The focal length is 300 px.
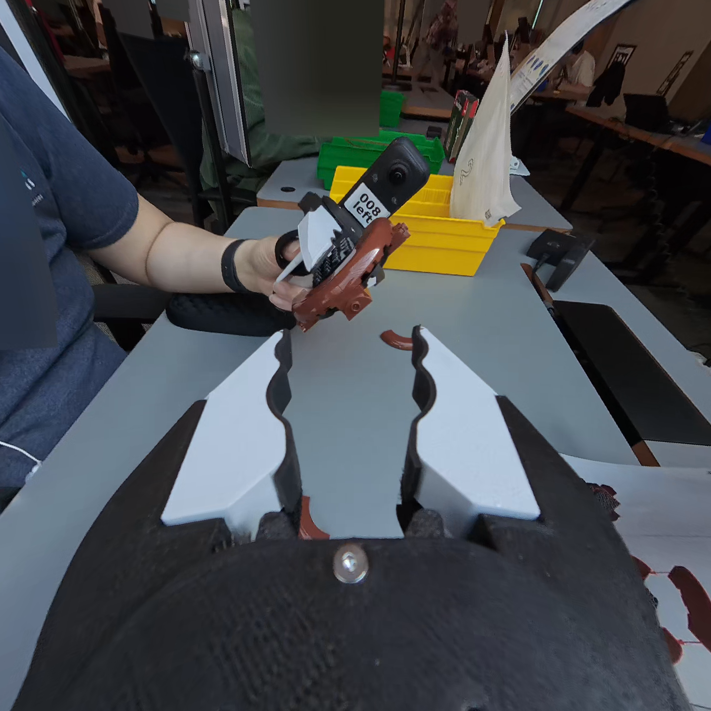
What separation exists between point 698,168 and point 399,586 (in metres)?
2.478

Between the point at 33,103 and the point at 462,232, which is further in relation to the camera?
the point at 462,232

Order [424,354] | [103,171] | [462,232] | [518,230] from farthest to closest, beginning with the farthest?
1. [518,230]
2. [462,232]
3. [103,171]
4. [424,354]

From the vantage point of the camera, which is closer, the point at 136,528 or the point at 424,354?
the point at 136,528

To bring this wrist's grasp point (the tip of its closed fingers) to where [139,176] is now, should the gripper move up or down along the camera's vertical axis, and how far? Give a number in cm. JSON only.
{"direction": "up", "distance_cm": 141.7}

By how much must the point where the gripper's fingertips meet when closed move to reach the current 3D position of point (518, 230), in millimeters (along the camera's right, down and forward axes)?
(376, -274, 533)

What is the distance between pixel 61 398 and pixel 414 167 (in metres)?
0.402

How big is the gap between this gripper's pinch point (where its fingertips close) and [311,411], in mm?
195

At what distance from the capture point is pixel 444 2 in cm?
403.7

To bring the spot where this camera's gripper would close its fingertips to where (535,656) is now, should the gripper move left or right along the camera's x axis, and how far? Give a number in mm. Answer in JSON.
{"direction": "right", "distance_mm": 26}

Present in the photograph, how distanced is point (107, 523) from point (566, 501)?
0.094 m

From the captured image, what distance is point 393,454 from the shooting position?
0.984ft

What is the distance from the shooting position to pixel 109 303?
533 mm

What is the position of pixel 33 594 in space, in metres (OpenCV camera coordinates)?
(-0.227, 0.169, 0.210)

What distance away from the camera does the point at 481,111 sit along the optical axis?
0.498m

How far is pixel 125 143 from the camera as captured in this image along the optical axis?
7.447ft

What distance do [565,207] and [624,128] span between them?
109.8 centimetres

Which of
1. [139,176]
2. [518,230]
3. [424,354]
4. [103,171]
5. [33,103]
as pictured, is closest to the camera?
[424,354]

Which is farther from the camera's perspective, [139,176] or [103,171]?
[139,176]

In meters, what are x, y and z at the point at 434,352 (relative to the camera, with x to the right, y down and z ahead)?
(0.030, -0.001, 0.112)

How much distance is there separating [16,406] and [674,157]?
2.693m

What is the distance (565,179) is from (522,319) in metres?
4.125

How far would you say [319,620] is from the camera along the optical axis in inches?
1.73

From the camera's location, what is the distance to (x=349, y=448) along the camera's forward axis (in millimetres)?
300

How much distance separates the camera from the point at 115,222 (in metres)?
0.350

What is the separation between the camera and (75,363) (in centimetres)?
31.9

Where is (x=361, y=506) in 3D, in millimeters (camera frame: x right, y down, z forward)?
(6, 134, 264)
